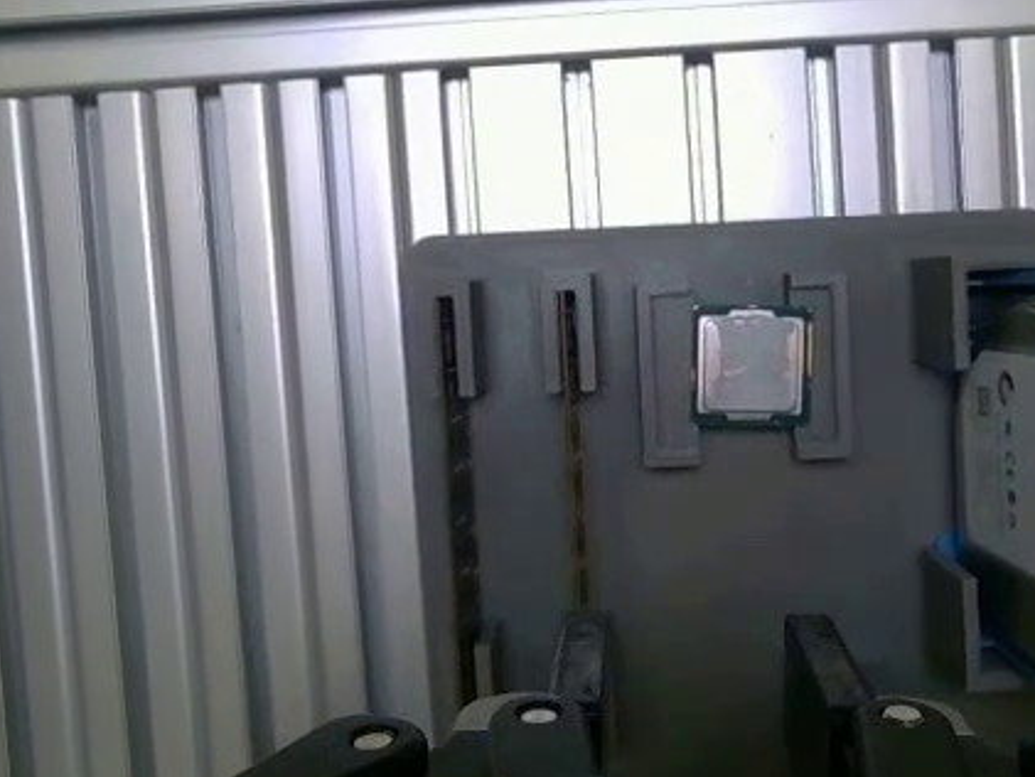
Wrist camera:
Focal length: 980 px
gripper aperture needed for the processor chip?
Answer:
3.3 cm
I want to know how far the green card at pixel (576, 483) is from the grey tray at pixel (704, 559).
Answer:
4.7 cm
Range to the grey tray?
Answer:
30.8 cm
